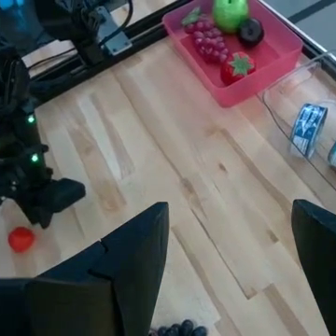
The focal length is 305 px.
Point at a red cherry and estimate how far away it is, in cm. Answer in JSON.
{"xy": [22, 240], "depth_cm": 50.1}
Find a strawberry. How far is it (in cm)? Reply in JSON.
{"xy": [237, 66], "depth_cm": 55.4}
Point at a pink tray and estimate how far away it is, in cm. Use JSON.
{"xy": [271, 46], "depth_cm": 63.6}
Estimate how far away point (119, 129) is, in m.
0.60
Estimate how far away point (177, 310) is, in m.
0.43
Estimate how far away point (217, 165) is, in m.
0.53
